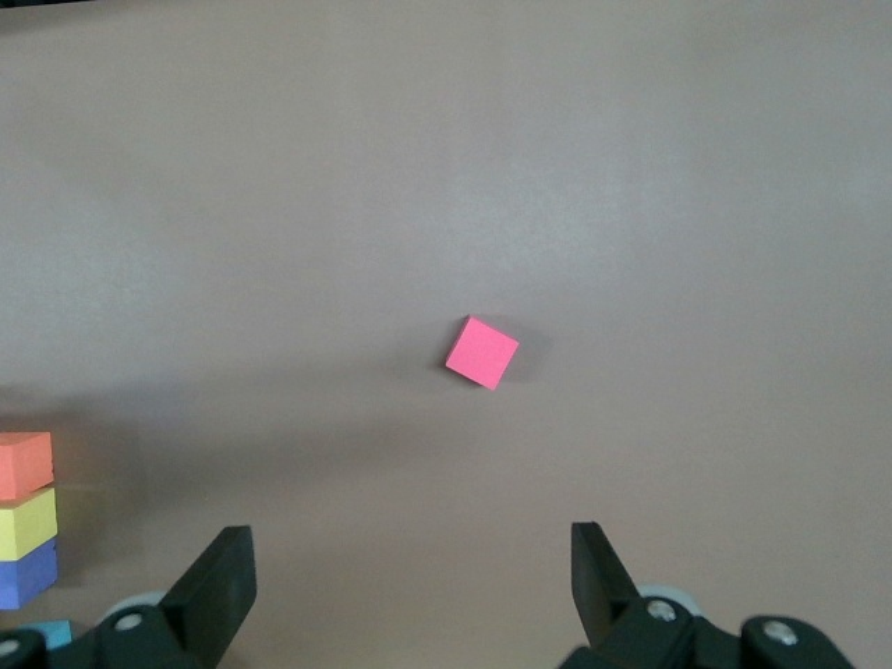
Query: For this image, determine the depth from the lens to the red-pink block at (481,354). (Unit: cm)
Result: 58.5
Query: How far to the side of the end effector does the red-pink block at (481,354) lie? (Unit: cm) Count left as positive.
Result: -5.0
